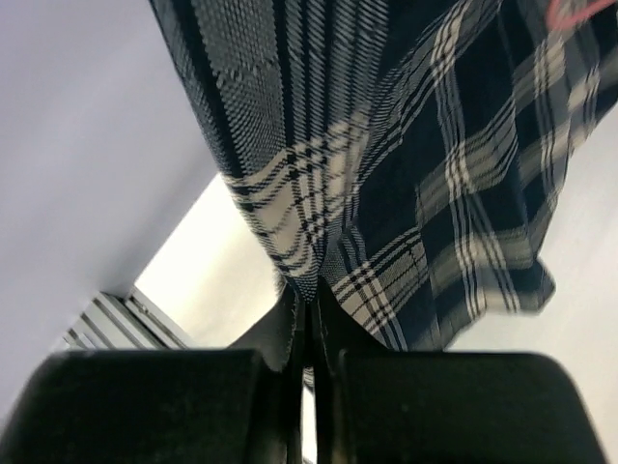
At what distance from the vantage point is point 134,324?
56.3 cm

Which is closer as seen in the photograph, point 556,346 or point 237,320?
point 556,346

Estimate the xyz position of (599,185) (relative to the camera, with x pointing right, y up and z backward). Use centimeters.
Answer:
(32.9, 5.9, -43.0)

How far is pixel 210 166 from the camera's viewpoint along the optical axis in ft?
2.090

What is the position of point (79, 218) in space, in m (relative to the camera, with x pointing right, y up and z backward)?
(-0.322, 0.024, -0.517)

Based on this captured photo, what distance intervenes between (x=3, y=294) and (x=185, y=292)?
8.86 inches

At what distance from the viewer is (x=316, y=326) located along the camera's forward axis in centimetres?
9.7

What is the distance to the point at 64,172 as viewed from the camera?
1.554ft

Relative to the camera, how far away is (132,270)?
1.984ft

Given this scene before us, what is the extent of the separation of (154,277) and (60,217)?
0.154 metres

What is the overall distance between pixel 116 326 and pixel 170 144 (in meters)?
0.287

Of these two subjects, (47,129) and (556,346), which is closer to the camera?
(556,346)

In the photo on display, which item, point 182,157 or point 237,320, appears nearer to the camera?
point 237,320

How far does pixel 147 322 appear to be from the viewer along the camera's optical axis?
0.560m

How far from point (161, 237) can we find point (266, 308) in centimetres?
23.3

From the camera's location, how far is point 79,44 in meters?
0.424

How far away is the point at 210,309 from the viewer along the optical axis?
53.1cm
